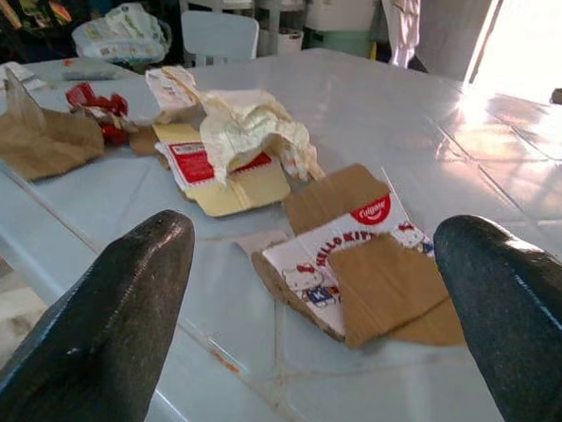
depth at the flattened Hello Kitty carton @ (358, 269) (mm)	239
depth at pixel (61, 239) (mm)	254
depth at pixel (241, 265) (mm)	247
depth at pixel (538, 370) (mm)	64
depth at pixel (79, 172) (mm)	320
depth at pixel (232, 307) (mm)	220
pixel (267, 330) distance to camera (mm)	209
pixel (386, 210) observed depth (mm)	284
